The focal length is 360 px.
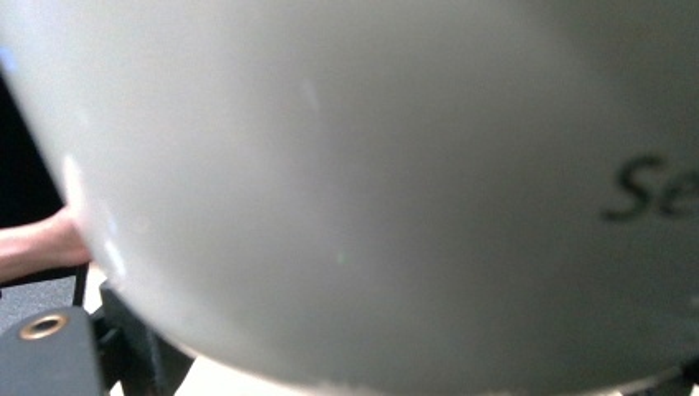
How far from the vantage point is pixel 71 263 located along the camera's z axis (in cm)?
37.5
